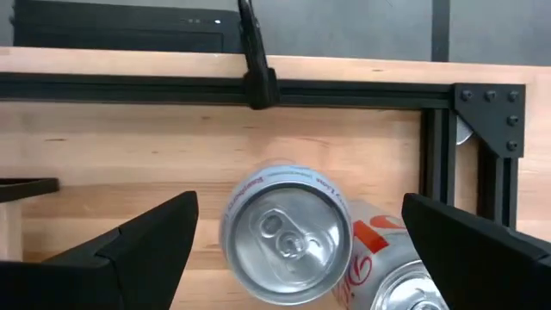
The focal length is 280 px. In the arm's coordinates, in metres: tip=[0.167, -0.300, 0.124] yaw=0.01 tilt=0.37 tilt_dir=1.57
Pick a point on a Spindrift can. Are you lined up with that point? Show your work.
Spindrift can: pixel (286, 226)
Spot straight below the gripper: (306, 199)
Error right in the picture ≈ -0.008 m
Error up in the picture ≈ -0.011 m
Picture right, in the arm's axes = (cos(yaw), sin(yaw)) = (cos(0.01), sin(0.01)) = (1.000, 0.010)
Picture up, in the arm's axes = (-sin(yaw), cos(yaw)) = (-0.010, 1.000)
Move = error right × picture right + error up × picture up = -0.008 × (1.000, 0.010) + (-0.011) × (-0.010, 1.000) = (-0.008, -0.011) m
Target = tip + move = (0.167, -0.300) + (-0.008, -0.011) = (0.159, -0.311) m
Length of the move = √((-0.008)² + (-0.011)²) = 0.014 m
Lined up (within 0.02 m)? 0.014 < 0.02, so yes
